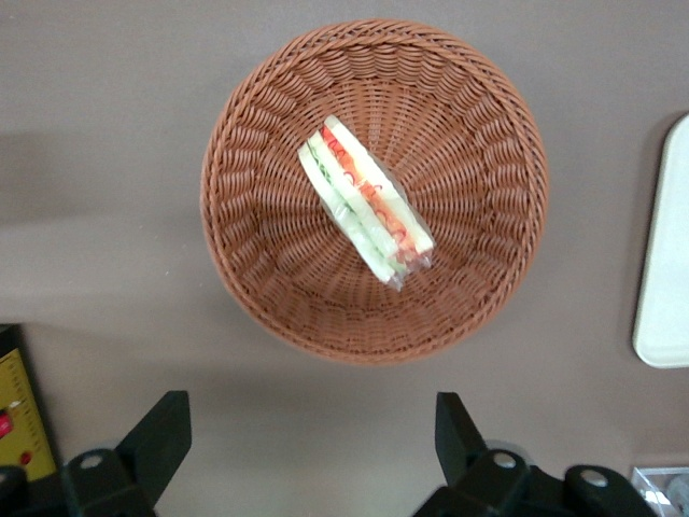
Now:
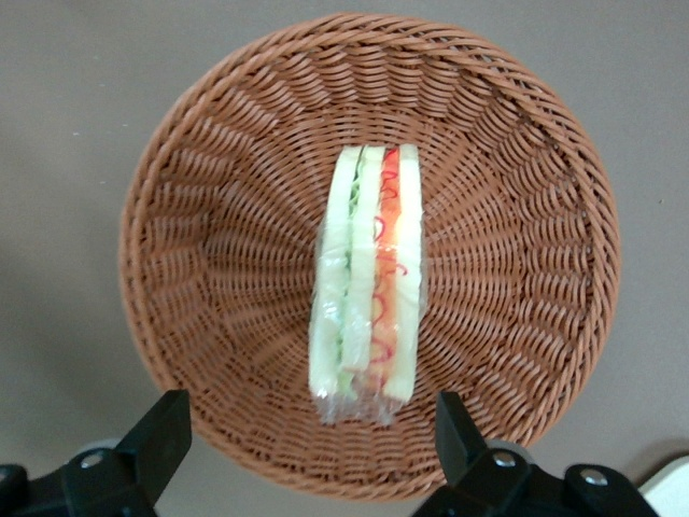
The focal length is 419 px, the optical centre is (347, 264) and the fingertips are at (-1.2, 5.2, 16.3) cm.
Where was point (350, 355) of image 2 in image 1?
[385, 249]
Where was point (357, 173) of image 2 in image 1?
[316, 158]
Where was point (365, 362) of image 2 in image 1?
[396, 246]
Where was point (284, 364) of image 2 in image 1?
[345, 291]
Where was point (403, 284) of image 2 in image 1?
[384, 194]
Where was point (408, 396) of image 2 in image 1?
[431, 245]
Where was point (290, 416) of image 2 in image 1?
[366, 322]
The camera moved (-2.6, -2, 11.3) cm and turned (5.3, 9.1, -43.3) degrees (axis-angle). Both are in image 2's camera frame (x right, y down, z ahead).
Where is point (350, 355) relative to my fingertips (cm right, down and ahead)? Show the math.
Same point in image 1: (385, 249)
Lens distortion: small
Corrected for the turn = (385, 249) rotated by (-5.3, -9.1, 43.3) degrees = (310, 290)
Disparity in y = 290 − 355 = -65 px
Pixels from centre = 290 − 264 = 26 px
Depth = (focal length × move down − pixels from centre × move ahead) / disparity = (419 × (-2) − 26 × 11.3) / (-65) = (-838 − 293.8) / (-65) = -1131.8 / (-65) = 17.4 cm
Right of the camera = (x − centre x) × depth / focal length = (350 − 347) × 17.4 / 419 = 0.1 cm
Down from the camera = (y − centre y) × depth / focal length = (355 − 264) × 17.4 / 419 = 3.8 cm
Offset = (right, down, depth) − fingertips = (0.1, 3.8, 17.4) − (-1.2, 5.2, 16.3) = (1.3, -1.4, 1.1) cm
Would closing now pinch that exact spot? maybe
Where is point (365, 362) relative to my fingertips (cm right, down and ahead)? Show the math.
Same point in image 1: (396, 246)
Lens distortion: small
Corrected for the turn = (396, 246) rotated by (-5.3, -9.1, 43.3) degrees = (320, 296)
Disparity in y = 296 − 362 = -66 px
Pixels from centre = 296 − 264 = 32 px
Depth = (focal length × move down − pixels from centre × move ahead) / disparity = (419 × (-2) − 32 × 11.3) / (-66) = (-838 − 361.6) / (-66) = -1199.6 / (-66) = 18.2 cm
Right of the camera = (x − centre x) × depth / focal length = (365 − 347) × 18.2 / 419 = 0.8 cm
Down from the camera = (y − centre y) × depth / focal length = (362 − 264) × 18.2 / 419 = 4.3 cm
Offset = (right, down, depth) − fingertips = (0.8, 4.3, 18.2) − (-1.2, 5.2, 16.3) = (2.0, -0.9, 1.9) cm
Would closing now pinch that exact spot? no
